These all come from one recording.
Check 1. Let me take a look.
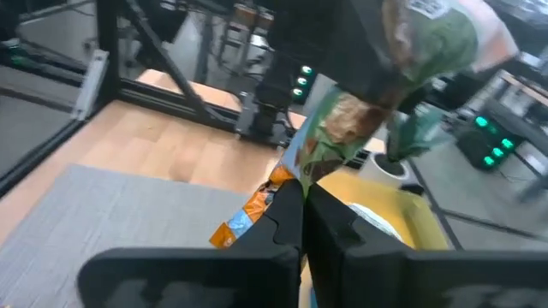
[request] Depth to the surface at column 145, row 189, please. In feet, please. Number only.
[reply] 1.6
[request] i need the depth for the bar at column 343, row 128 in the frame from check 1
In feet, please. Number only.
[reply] 0.3
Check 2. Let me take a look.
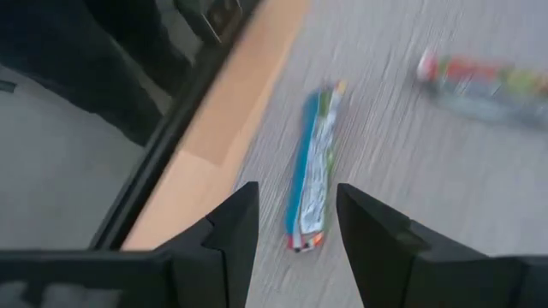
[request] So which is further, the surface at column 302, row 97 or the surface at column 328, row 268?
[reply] surface at column 302, row 97
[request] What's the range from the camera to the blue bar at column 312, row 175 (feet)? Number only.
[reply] 0.7
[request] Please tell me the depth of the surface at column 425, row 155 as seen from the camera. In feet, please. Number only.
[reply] 0.7
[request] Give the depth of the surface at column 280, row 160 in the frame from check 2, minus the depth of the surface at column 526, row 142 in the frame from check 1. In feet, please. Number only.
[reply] -8.5
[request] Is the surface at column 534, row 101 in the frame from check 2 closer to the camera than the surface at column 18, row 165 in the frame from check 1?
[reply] yep
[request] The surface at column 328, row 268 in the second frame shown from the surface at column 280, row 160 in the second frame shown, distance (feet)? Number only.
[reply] 0.3
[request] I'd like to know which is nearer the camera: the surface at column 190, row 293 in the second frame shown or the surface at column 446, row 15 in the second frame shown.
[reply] surface at column 190, row 293 in the second frame shown
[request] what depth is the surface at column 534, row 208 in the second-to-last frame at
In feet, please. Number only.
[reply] 8.9
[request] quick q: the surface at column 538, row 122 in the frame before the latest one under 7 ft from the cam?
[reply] nope
